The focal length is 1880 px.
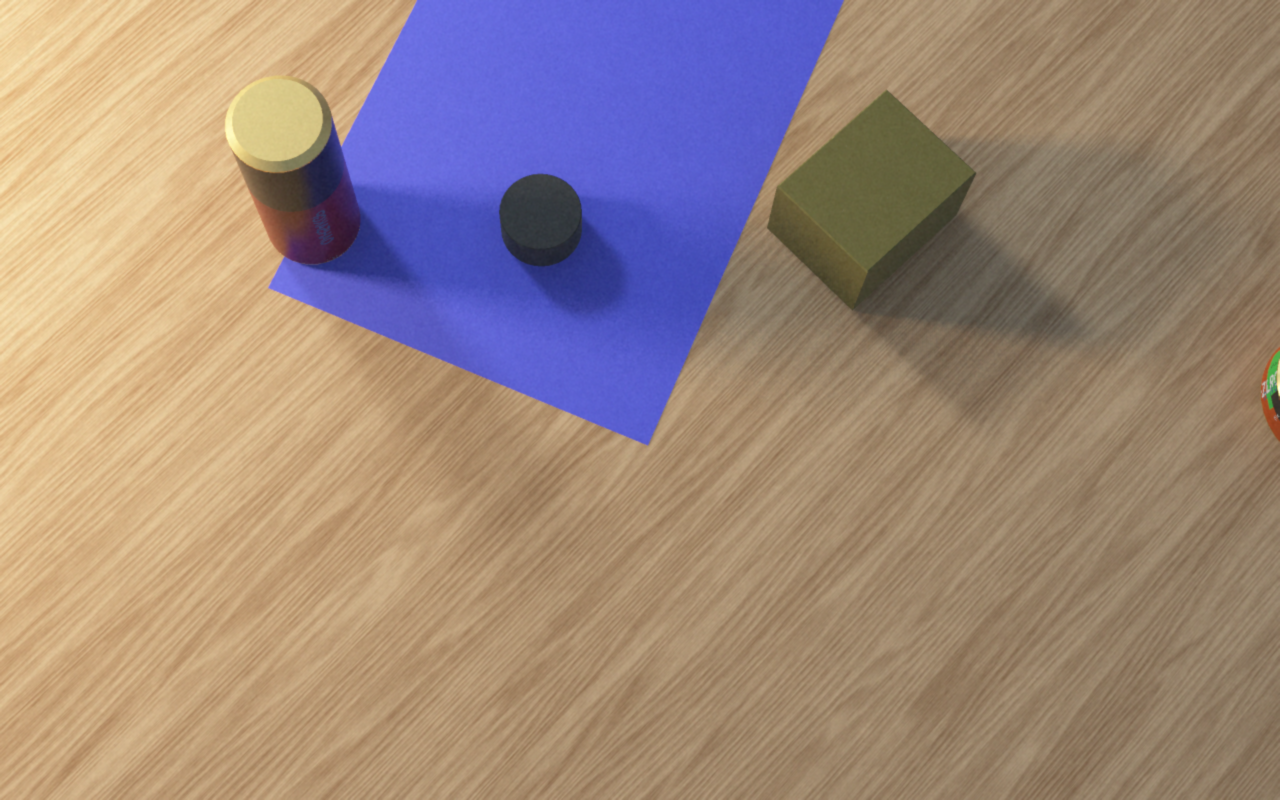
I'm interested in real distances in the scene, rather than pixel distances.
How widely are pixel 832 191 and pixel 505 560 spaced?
0.871 feet

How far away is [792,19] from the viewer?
111.1 centimetres

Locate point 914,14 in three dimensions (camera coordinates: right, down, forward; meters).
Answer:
(0.163, -0.228, 1.114)

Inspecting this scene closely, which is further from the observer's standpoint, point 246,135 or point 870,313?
point 870,313

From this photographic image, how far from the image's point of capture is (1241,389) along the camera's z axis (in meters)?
1.050

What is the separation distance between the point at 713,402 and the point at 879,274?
4.53 inches

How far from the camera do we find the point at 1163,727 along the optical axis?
0.993 metres

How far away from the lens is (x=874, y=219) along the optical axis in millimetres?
1009

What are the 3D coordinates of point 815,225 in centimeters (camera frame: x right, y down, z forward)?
(9.4, -9.4, 101.1)

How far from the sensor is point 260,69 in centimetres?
109.2

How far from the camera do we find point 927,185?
101.6cm

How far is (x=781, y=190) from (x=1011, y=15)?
211 mm

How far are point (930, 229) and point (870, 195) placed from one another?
0.171 ft

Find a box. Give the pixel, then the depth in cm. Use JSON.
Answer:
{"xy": [869, 199], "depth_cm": 101.3}

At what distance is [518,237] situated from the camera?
103.7 cm

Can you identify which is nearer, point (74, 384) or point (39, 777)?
point (39, 777)

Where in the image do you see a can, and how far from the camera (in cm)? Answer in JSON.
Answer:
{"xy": [294, 168], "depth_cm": 93.3}

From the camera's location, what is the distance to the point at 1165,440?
104.0cm

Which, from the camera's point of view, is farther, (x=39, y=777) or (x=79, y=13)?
(x=79, y=13)
